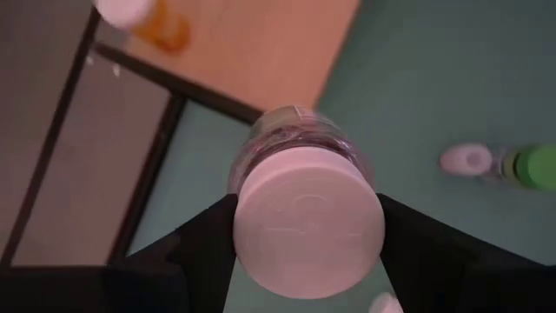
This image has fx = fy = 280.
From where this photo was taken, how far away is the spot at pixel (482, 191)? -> around 0.347 m
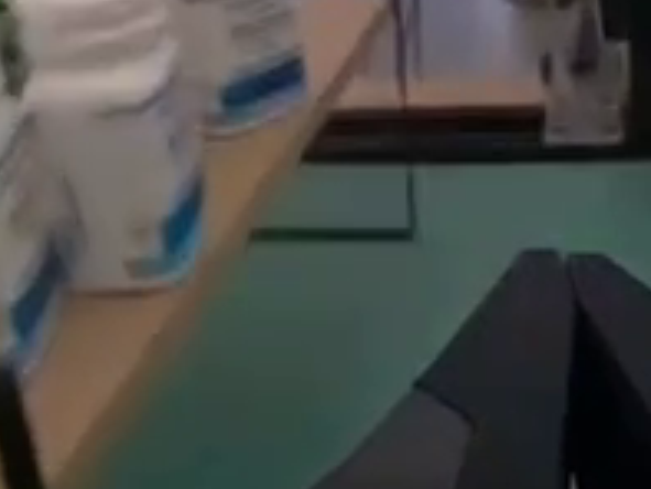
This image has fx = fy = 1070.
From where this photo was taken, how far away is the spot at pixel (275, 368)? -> around 0.528 m
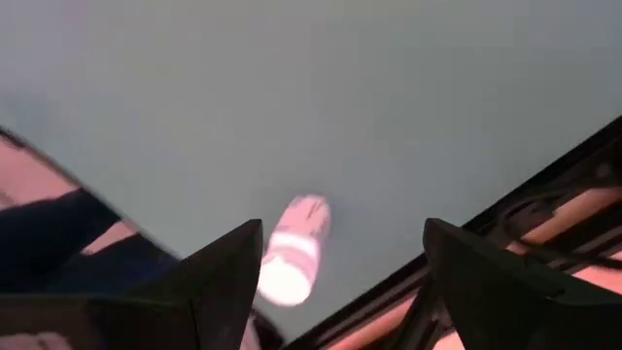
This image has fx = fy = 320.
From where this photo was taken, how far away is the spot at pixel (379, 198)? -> around 0.259 m
